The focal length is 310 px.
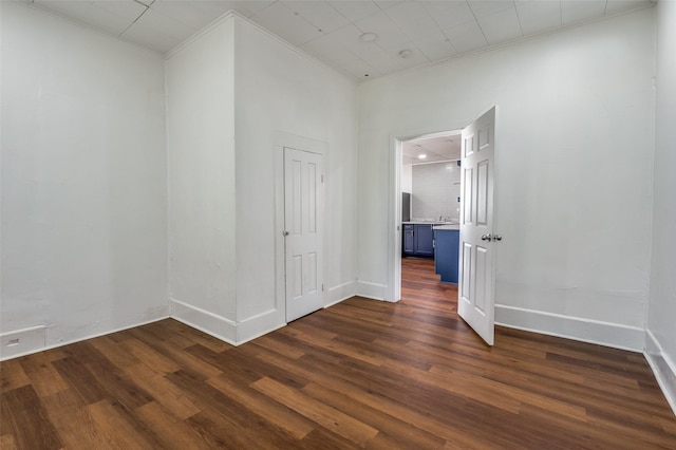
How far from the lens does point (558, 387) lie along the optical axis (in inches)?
86.4

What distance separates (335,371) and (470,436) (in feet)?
3.39

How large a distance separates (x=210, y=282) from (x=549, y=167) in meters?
3.65

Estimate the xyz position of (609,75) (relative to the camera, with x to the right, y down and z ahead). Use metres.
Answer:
(2.53, -1.39, 2.86)

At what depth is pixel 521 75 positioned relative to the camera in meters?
3.24

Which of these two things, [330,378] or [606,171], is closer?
[330,378]

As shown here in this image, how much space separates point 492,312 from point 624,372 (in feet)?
3.21

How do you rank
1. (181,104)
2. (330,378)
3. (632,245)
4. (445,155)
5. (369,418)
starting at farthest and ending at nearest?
(445,155)
(181,104)
(632,245)
(330,378)
(369,418)

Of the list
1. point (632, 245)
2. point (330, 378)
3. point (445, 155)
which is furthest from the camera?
point (445, 155)

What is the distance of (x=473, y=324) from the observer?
3203mm

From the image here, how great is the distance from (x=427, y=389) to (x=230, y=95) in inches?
116

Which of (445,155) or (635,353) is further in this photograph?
(445,155)

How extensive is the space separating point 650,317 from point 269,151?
378 cm

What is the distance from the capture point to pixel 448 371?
240 cm

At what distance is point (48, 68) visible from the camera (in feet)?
9.06

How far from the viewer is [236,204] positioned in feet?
9.42

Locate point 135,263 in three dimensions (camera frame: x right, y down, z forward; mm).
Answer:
(-2213, 422, 3357)

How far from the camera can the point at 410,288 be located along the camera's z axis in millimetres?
4898

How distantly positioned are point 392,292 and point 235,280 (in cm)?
218

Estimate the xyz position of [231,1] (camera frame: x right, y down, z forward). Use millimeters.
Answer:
(-907, -1909, 2623)

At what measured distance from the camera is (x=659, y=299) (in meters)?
2.42

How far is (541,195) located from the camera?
3.16m
